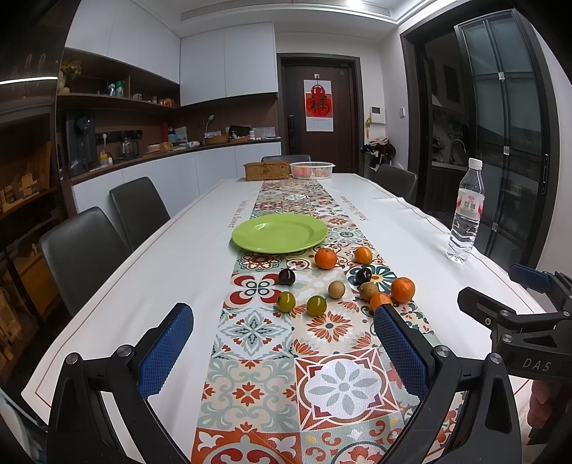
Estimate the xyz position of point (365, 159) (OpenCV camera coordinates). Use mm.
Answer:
(960, -976, 2333)

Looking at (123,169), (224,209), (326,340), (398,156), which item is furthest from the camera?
(398,156)

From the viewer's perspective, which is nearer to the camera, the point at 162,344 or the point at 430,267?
the point at 162,344

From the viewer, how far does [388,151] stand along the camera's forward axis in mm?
2020

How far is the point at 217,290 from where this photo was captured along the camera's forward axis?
1.137ft

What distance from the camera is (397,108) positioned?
1781mm

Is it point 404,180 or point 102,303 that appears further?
point 404,180

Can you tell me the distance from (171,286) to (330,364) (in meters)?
0.30

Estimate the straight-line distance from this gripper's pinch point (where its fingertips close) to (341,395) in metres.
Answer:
0.14

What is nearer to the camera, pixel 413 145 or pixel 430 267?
pixel 430 267

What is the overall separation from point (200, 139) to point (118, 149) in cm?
106.6

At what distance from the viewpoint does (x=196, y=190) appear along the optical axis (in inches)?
79.81

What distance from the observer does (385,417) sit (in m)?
0.14

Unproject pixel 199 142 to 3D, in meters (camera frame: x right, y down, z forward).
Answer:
(-0.949, -1.132, 2.165)

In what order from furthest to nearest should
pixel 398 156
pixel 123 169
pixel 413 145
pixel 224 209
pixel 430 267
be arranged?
pixel 398 156, pixel 413 145, pixel 123 169, pixel 224 209, pixel 430 267

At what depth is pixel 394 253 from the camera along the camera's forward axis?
0.42 m

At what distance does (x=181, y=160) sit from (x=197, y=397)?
75.96 inches

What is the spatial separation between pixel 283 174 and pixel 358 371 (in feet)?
3.75

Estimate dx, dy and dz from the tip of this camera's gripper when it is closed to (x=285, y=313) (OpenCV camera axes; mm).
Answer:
(3, 63, 164)

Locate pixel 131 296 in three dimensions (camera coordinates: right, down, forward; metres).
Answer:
(-0.281, 0.099, 0.328)

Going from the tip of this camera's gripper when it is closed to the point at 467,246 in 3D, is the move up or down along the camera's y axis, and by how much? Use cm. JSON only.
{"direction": "up", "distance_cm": 2.7}

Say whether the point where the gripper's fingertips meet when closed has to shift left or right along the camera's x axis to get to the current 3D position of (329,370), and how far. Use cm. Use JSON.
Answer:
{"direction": "right", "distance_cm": 5.0}

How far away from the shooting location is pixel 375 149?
81.54 inches

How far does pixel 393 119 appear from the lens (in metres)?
1.92

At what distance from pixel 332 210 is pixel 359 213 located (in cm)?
8.5

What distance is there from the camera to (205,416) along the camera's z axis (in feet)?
0.51

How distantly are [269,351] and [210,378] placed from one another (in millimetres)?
78
